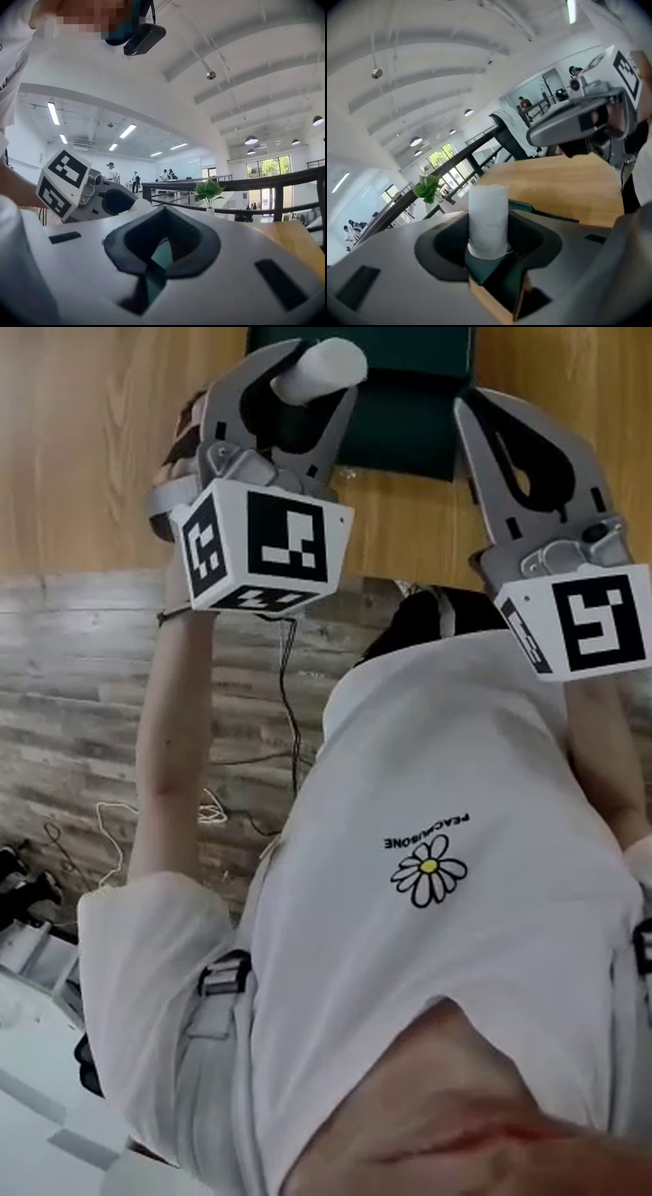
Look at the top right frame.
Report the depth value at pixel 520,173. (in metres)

The camera is 0.54 m from pixel 520,173.

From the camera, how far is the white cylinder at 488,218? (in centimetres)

8 cm, roughly.

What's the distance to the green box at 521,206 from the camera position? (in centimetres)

Somewhere near 27 cm.

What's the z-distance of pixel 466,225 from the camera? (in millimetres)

Somewhere near 82 mm.

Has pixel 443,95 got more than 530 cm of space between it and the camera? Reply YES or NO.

NO

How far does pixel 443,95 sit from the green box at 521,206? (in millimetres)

I'd say 5130 mm.

